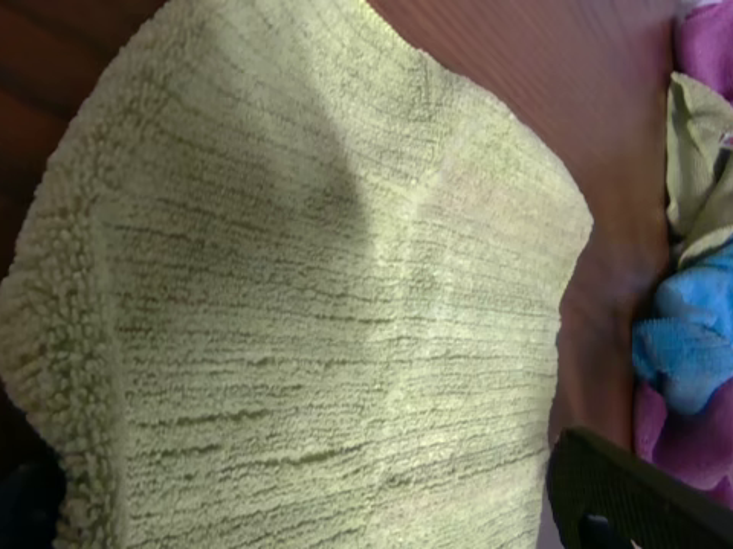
In the picture from the camera on the wrist, what's the up/down difference between the cloth at (306, 234) and the gripper's direction line, in millimetres?
up 20 mm
How far does the arm still need to advance before the fingertips are even with the cloth at (306, 234), in millimetres?
roughly 63 mm
